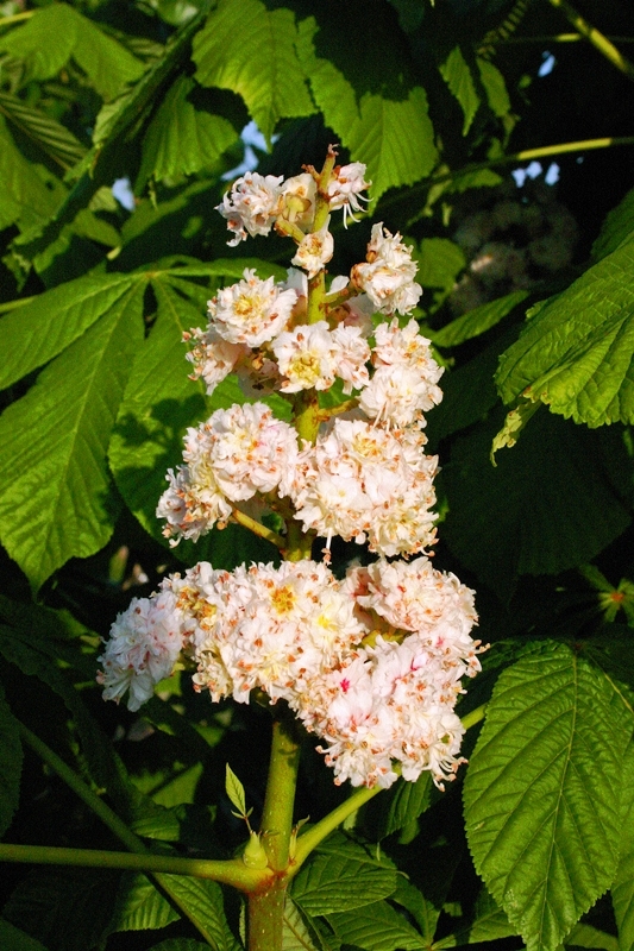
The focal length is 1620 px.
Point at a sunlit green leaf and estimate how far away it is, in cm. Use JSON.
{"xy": [460, 84], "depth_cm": 65.6}
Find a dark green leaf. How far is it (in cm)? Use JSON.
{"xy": [533, 499], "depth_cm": 62.0}
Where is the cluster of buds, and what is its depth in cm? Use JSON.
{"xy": [324, 491], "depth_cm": 45.7}
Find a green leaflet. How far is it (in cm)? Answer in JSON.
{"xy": [371, 117], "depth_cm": 64.2}
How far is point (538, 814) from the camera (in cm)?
50.2
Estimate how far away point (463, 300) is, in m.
0.764
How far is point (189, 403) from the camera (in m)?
0.599
